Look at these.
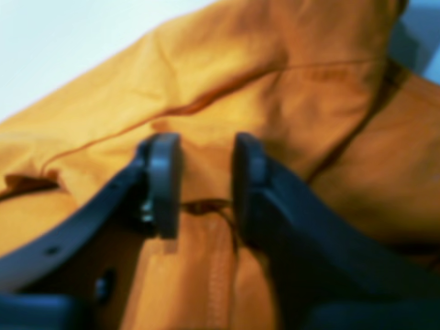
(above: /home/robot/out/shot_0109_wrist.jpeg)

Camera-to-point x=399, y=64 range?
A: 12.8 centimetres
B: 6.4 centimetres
A
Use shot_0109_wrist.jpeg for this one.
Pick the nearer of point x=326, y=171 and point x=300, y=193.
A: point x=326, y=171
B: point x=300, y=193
B
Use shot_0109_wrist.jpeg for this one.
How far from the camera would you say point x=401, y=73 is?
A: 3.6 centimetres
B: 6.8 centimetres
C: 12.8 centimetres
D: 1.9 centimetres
C
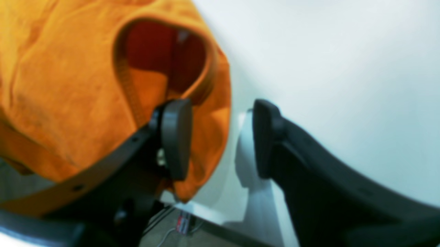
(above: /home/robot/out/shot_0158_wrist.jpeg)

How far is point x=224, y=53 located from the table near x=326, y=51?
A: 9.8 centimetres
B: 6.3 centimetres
B
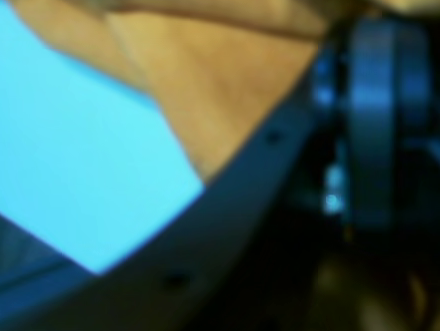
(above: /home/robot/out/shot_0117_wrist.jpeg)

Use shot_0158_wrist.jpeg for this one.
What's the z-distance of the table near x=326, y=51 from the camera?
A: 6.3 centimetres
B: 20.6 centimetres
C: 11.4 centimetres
C
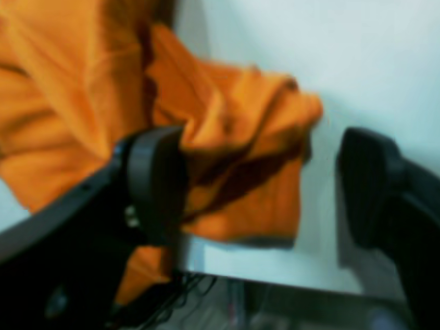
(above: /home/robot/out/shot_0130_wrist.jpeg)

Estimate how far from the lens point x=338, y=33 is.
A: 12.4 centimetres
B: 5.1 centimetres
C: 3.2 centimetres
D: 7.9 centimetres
A
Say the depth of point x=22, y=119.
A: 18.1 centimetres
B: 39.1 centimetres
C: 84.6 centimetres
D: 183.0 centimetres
A
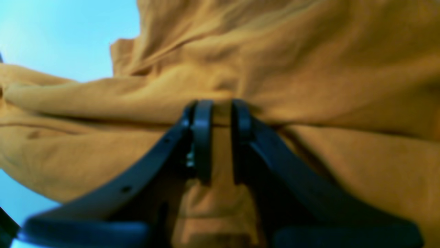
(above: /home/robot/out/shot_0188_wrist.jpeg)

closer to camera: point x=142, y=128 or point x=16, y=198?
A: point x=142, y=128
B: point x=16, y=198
A
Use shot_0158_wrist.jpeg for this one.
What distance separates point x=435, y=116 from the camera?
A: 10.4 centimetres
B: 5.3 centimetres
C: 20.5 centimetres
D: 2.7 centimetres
A
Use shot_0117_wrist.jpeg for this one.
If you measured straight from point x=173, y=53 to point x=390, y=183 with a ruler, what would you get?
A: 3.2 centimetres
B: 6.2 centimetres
B
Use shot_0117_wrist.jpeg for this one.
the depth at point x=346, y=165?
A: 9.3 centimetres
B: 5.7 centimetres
A
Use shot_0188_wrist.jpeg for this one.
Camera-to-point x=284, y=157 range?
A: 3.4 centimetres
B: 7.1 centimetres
B
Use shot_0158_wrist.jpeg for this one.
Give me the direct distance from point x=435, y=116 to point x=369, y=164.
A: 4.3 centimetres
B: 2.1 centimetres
A
